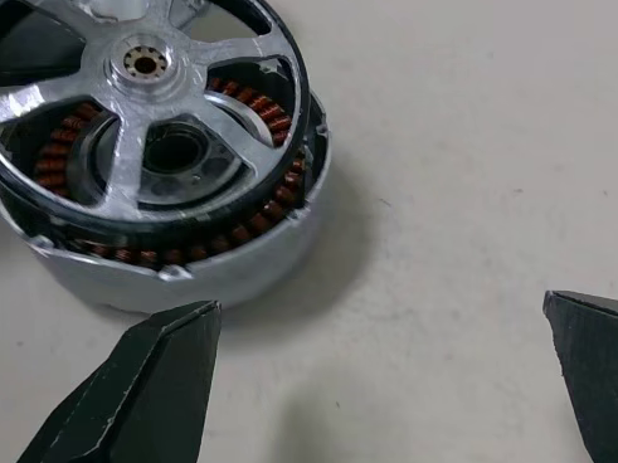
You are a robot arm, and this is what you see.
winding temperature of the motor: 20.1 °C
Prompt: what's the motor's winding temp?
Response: 20.1 °C

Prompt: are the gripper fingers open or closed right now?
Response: They're open, with a wide gap between them.

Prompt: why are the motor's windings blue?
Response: They aren't, they're copper coloured.

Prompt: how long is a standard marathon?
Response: About 42.2 km

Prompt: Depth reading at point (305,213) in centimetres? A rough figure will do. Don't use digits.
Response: thirteen centimetres

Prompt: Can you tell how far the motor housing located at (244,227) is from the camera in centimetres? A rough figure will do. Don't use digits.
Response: thirteen centimetres

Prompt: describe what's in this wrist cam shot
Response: An opened electric motor with copper windings and a spoked silver cover sits on a pale surface, with two dark gripper fingers at the bottom and right edges.

